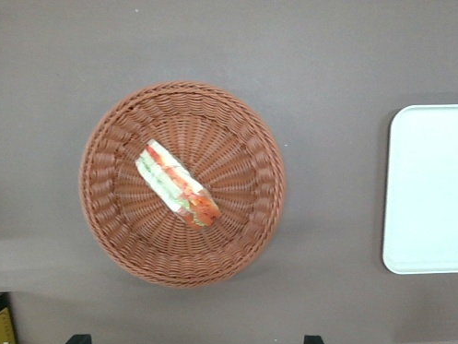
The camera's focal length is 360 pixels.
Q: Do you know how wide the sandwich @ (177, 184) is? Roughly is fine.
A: 5 cm
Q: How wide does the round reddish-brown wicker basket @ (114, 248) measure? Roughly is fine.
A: 29 cm
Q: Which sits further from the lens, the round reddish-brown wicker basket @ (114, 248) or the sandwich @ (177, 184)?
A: The round reddish-brown wicker basket
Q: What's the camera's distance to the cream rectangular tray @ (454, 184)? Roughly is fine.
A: 56 cm
